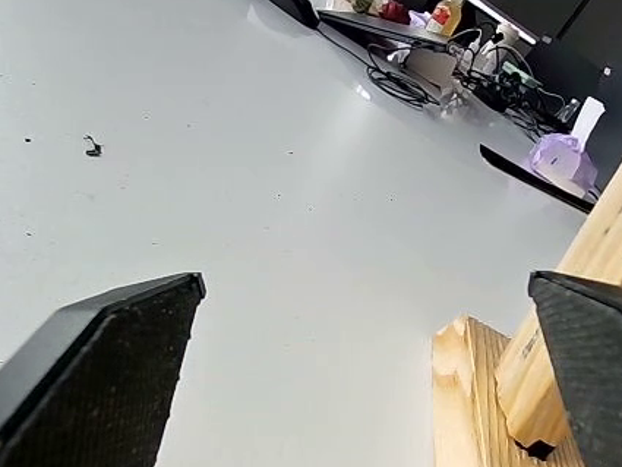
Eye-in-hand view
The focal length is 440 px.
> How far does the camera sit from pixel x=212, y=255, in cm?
Depth: 19.6 cm.
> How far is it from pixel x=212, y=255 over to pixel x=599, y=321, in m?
Somewhere around 0.155 m.
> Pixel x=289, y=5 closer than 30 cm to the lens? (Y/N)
N
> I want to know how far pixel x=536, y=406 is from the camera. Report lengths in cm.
Estimated at 15.1 cm.
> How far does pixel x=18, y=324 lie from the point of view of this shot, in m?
About 0.135 m from the camera.
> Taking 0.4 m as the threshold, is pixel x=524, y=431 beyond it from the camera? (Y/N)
N
